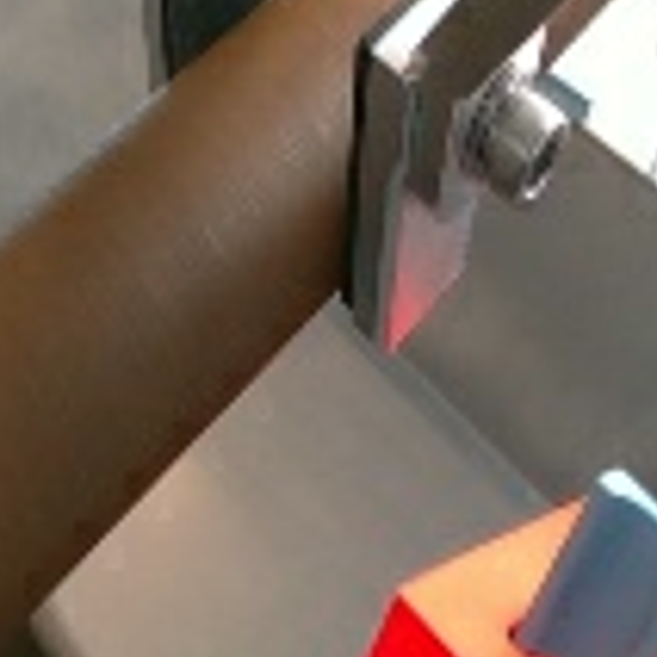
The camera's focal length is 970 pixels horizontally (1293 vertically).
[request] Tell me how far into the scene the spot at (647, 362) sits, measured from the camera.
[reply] 0.560 metres
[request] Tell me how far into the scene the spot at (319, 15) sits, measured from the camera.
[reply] 0.144 metres
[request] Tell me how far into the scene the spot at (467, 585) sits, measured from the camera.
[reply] 0.329 metres
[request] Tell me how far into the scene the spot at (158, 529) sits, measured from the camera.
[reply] 0.353 metres
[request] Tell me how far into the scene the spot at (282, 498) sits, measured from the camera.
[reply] 0.418 metres
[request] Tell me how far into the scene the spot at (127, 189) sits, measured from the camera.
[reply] 0.123 metres
